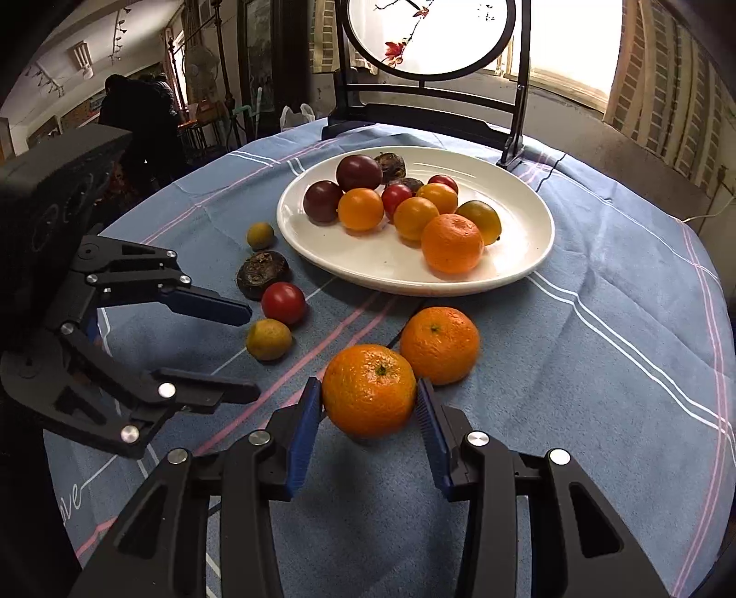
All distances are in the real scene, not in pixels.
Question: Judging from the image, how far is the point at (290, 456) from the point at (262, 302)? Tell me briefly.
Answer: Just about 0.125 metres.

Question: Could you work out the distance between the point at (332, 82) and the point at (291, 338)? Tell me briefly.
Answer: Roughly 1.664 metres in a straight line.

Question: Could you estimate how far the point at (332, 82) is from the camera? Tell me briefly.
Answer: Looks like 1.185 metres.

